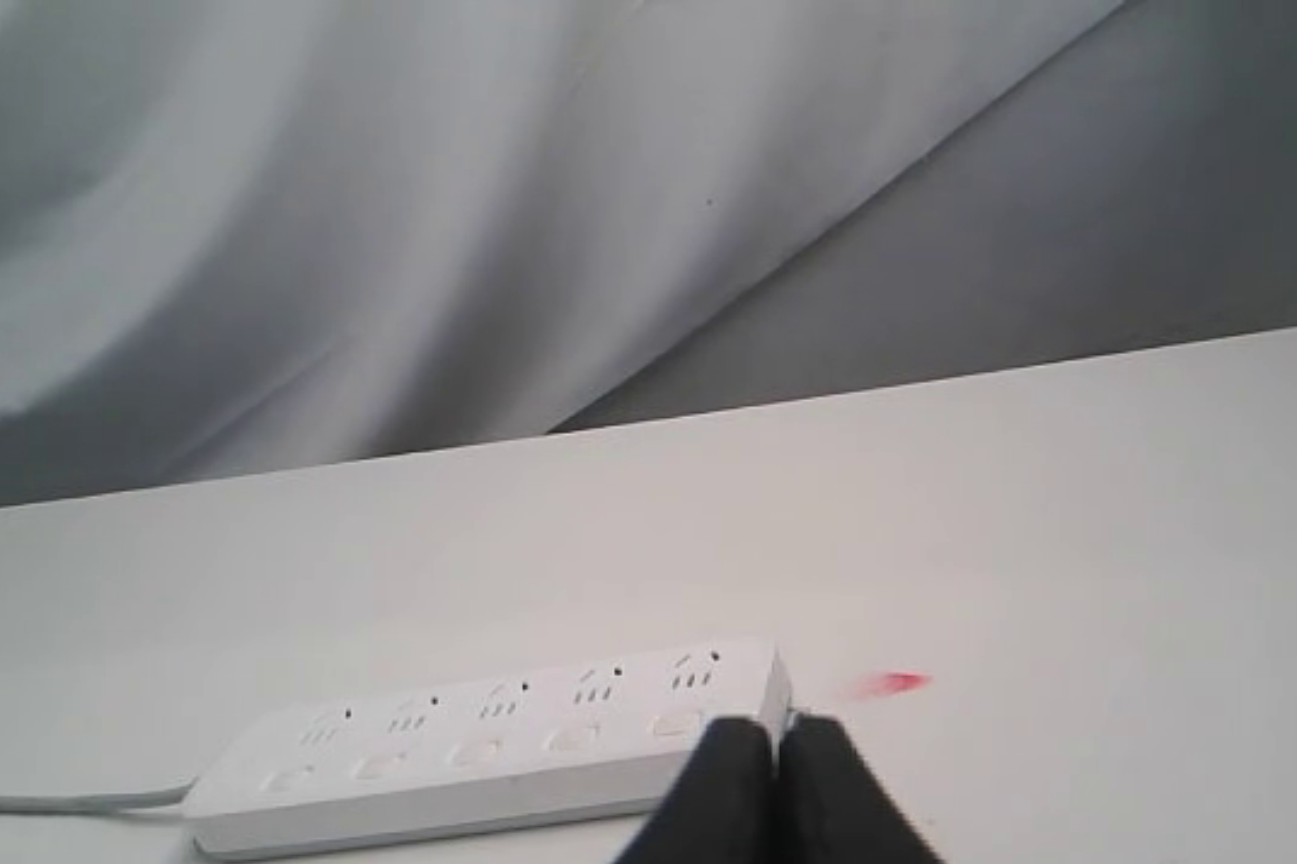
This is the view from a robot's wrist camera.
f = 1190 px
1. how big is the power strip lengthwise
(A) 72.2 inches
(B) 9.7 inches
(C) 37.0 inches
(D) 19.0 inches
(B)
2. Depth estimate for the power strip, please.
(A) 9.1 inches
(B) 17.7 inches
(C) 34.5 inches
(B)
